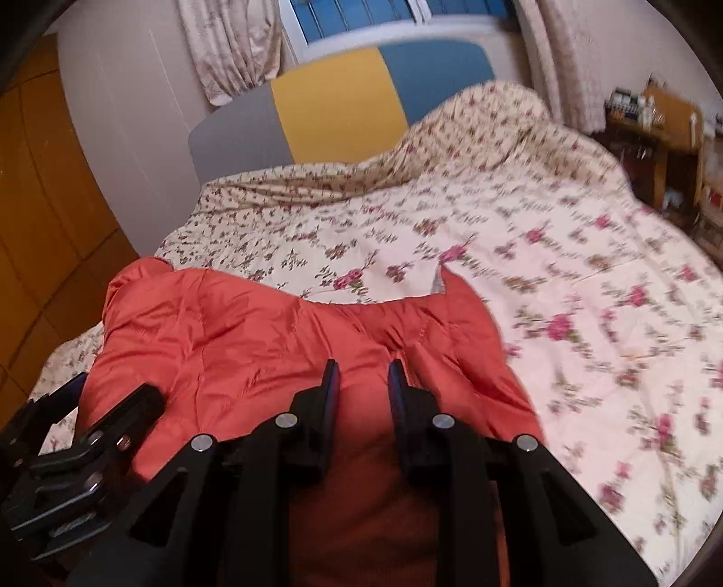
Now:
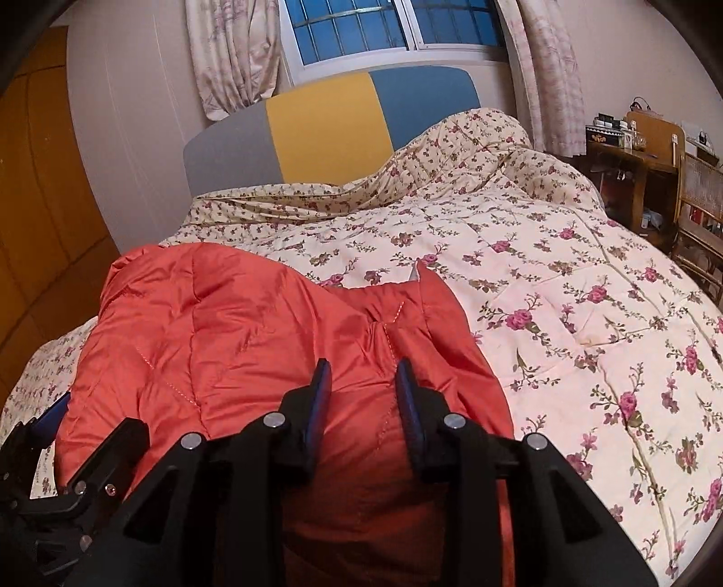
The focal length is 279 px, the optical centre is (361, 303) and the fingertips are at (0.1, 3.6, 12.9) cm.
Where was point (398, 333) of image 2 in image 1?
[421, 361]
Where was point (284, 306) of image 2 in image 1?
[295, 343]
